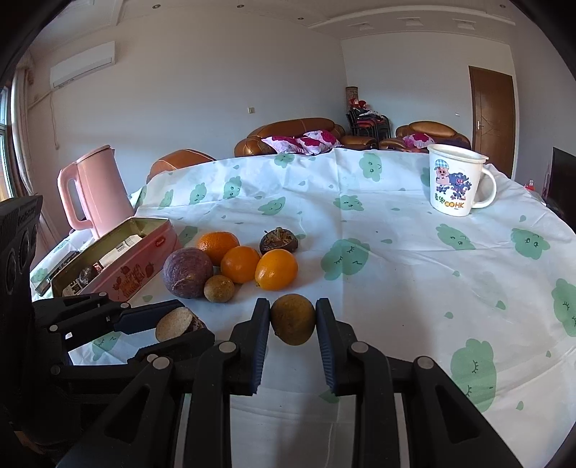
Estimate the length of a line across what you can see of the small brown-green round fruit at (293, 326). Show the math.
Actual size ≈ 2.8 cm
Opposite edges: (293, 293), (293, 345)
Size in the image = 345 - 293 = 52 px
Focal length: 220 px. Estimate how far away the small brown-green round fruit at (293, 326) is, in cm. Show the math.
Depth = focal length · actual size / size in the image = 220 · 2.8 / 52 = 11.8 cm
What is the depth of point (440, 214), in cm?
27.7
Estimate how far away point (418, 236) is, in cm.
23.7
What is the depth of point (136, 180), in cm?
191.4
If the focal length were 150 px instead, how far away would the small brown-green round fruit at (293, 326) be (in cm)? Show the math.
Depth = focal length · actual size / size in the image = 150 · 2.8 / 52 = 8.1 cm
